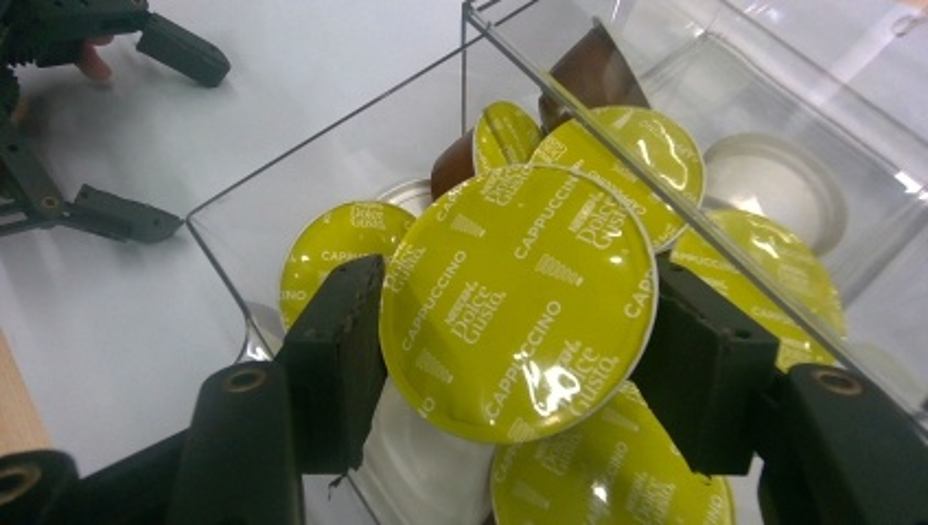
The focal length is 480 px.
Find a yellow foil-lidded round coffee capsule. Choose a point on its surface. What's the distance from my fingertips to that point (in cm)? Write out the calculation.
Where the fingertips would meet: at (500, 298), depth ≈ 11.2 cm
Yellow foil-lidded round coffee capsule: at (519, 298), depth ≈ 7.4 cm
Forward = object depth - fingertip depth = 7.4 - 11.2 = -3.8 cm
Right of the fingertips ≈ 0.0 cm
Down from the fingertips ≈ -0.3 cm
Total distance = √(forward² + right² + down²) = √((-3.8)² + 0.0² + (-0.3)²) = 3.8 cm
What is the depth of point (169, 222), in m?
0.215
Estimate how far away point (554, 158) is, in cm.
15.5
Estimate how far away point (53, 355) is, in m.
0.208
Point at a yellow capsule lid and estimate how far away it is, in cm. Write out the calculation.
Location: (360, 230)
Edges: (280, 287), (398, 208)
Span in pixels = √((398 - 280)² + (287 - 208)²) = 142 px
Physical span ≈ 4.1 cm
Distance = focal length × physical span / span in pixels = 480 × 4.1 / 142 = 13.9 cm
